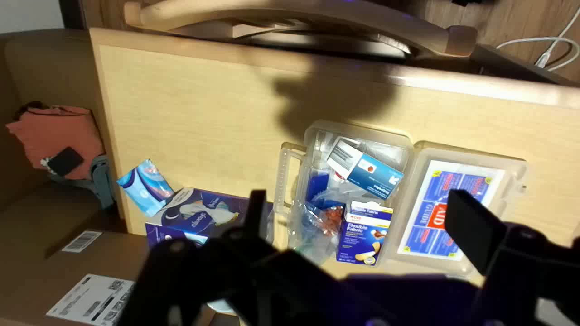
In the actual world, the surface at [205, 51] is how far from the surface at [244, 80]?
Options: 82 mm | 117 mm
82 mm
In the actual world, the surface at [95, 172] is how far from the surface at [112, 270]?
Options: 484 mm | 189 mm | 303 mm | 773 mm
484 mm
In the actual world, the surface at [267, 291] is how far from the surface at [474, 300]?
Options: 11 mm | 52 mm | 24 mm
52 mm
What's the z-distance of the surface at [112, 270] from the camera?
Options: 220 mm | 390 mm | 691 mm | 124 mm
691 mm
what depth is the surface at [205, 51] at
Options: 566 mm | 1047 mm | 306 mm
566 mm
Tell me the distance from the camera to the surface at [267, 291].
Options: 31 mm | 54 mm | 93 mm
93 mm
